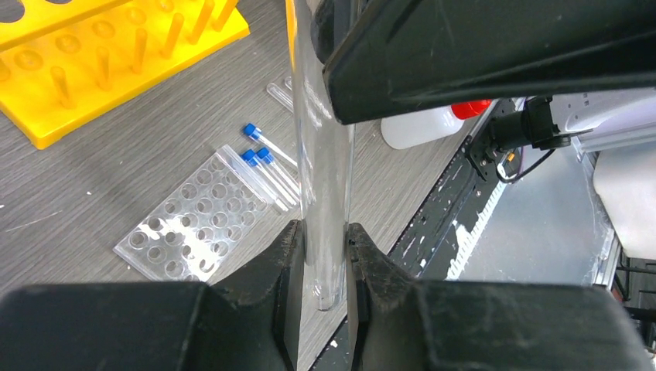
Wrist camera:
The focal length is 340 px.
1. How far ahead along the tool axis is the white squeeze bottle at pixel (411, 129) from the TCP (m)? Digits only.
0.256
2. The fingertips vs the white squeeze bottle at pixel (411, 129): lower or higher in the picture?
lower
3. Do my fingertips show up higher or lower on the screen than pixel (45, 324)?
higher
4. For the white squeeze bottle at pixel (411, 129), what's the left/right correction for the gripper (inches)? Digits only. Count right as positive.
4.4
